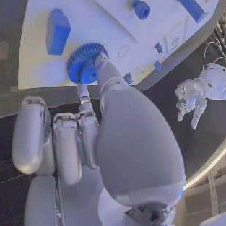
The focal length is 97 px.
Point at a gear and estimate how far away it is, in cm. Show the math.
Location: (87, 63)
Edges: (75, 83), (95, 43)
Apparent size = sqrt((95 - 75)^2 + (83 - 43)^2) = 45 px
Physical size: about 5.4 cm
Depth = focal length * physical size / apparent size = 97 * 5.4 / 45 = 11.6 cm
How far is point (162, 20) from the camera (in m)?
0.112
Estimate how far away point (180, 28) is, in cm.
16.4
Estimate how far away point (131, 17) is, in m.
0.088
